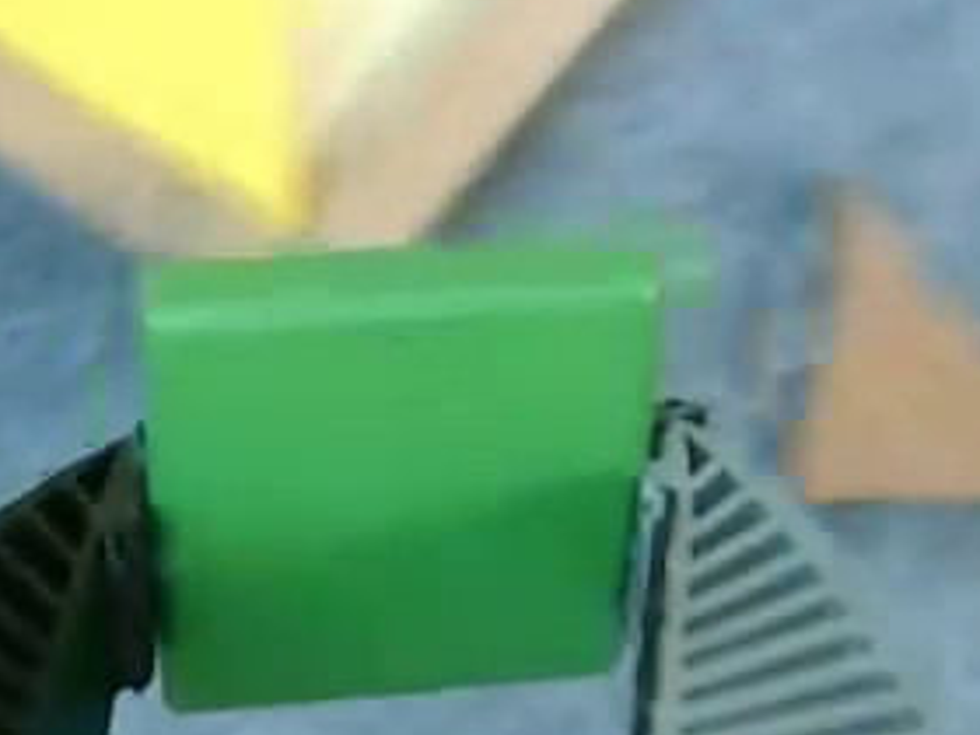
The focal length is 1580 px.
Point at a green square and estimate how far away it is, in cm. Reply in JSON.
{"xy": [393, 435], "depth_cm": 11.3}
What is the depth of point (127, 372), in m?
0.17
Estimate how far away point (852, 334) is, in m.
0.15
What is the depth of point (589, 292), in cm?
10.8
